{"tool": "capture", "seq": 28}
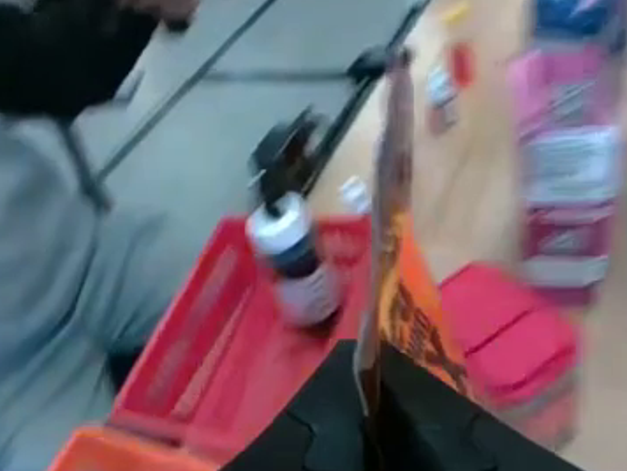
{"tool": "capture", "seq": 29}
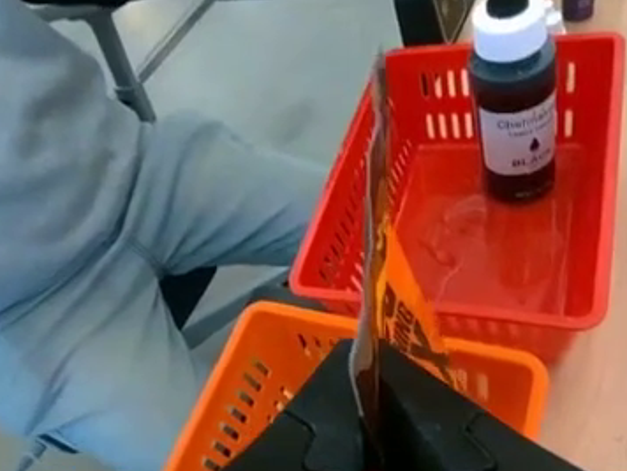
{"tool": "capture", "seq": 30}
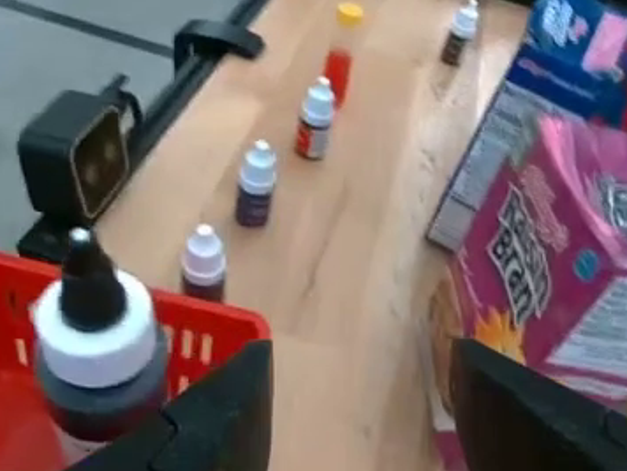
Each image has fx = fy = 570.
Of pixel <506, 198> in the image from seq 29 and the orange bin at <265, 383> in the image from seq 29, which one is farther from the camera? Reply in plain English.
In terms of distance to the camera, between the orange bin at <265, 383> in the image from seq 29 and pixel <506, 198> in the image from seq 29 the larger belongs to pixel <506, 198> in the image from seq 29.

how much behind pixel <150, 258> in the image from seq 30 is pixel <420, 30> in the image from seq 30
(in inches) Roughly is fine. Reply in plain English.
Measured from the camera, pixel <420, 30> in the image from seq 30 sits behind pixel <150, 258> in the image from seq 30 by 9 inches.

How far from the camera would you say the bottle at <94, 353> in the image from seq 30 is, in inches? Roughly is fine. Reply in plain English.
The bottle at <94, 353> in the image from seq 30 appears at a camera distance of 5 inches.

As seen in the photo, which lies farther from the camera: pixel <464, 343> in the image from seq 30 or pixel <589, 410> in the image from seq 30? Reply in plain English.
Of pixel <464, 343> in the image from seq 30 and pixel <589, 410> in the image from seq 30, the camera is farther from pixel <464, 343> in the image from seq 30.

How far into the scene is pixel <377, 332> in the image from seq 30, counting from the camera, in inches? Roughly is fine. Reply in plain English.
The photo places pixel <377, 332> in the image from seq 30 at a depth of 11 inches.

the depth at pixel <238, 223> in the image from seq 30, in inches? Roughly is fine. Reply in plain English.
The camera depth at pixel <238, 223> in the image from seq 30 is 12 inches.

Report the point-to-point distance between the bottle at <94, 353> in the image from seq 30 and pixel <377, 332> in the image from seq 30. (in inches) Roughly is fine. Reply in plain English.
Straight-line distance, the bottle at <94, 353> in the image from seq 30 to pixel <377, 332> in the image from seq 30: 6 inches.

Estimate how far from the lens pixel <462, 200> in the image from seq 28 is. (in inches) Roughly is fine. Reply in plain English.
The distance between the lens and pixel <462, 200> in the image from seq 28 is 16 inches.

